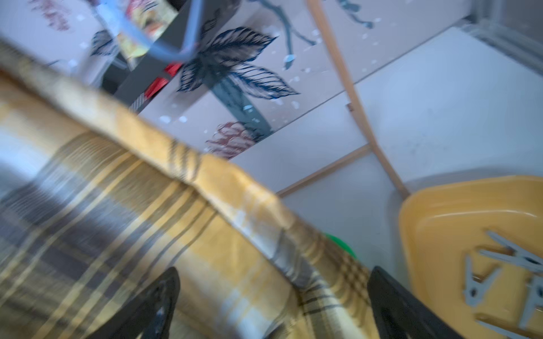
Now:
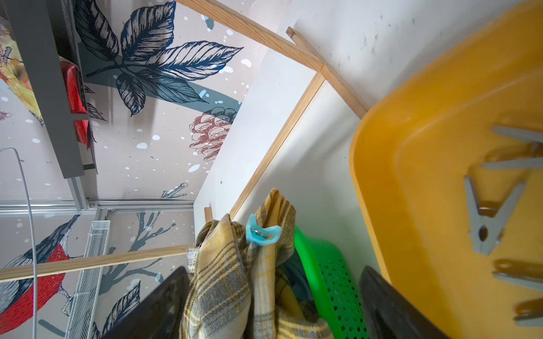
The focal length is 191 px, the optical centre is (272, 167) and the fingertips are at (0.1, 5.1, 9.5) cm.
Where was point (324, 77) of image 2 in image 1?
[372, 150]
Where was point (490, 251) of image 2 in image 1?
[475, 305]
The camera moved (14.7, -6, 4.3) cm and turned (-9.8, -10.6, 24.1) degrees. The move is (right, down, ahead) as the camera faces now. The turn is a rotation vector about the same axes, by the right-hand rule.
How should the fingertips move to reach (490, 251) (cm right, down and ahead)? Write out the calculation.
Same point in image 1: (475, 305)
Lens distortion: small
Without the rotation = (475, 305) rotated by (9.8, 10.6, -24.1) degrees = (592, 175)
Shift in x = 592 - 490 = 102 px
Pixels from centre = 592 - 272 = 320 px
Depth = (focal length * move right - pixels from centre * move ahead) / shift = (191 * 14.7 - 320 * 4.3) / 102 = (2807.7 - 1376) / 102 = 1431.7 / 102 = 14.0 cm
Right of the camera: about 16.1 cm
Down from the camera: about 5.8 cm
Offset = (right, down, depth) - fingertips = (16.1, 5.8, 14.0) - (0.1, 5.1, 9.5) = (16.0, 0.7, 4.5) cm
Would the fingertips close on that exact spot? no
